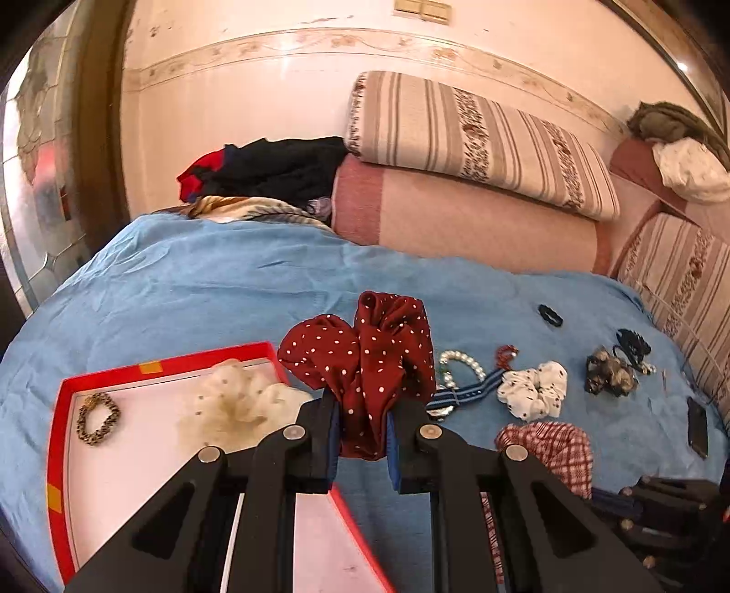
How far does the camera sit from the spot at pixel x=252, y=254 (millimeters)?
approx. 469 mm
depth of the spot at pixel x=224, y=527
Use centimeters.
approx. 5.0 cm
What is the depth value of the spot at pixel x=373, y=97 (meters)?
approx. 0.483 m
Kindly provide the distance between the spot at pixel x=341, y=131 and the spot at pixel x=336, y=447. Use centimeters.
approx. 84.8 cm
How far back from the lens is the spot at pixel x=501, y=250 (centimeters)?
approx. 59.2 cm
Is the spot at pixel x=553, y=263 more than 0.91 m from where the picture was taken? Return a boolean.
false
